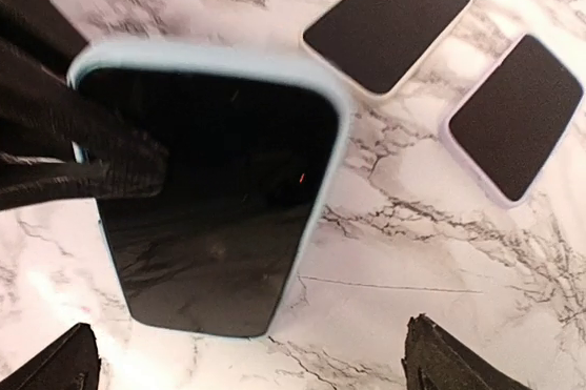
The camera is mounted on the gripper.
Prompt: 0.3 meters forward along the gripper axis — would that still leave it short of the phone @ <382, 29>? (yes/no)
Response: no

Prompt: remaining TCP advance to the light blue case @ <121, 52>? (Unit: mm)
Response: Close to 26 millimeters.

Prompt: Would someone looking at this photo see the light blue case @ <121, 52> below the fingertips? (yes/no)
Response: No.

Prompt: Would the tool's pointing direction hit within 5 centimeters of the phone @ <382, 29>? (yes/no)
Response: no

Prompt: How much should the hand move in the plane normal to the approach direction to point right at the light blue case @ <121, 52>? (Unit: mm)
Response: It's 33 millimeters left and 76 millimeters up in the gripper's frame.

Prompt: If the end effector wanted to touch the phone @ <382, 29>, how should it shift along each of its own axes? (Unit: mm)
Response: Using the gripper's own axes, the move from the fingertips to the phone @ <382, 29> is 91 millimeters right, 72 millimeters up and 181 millimeters forward.

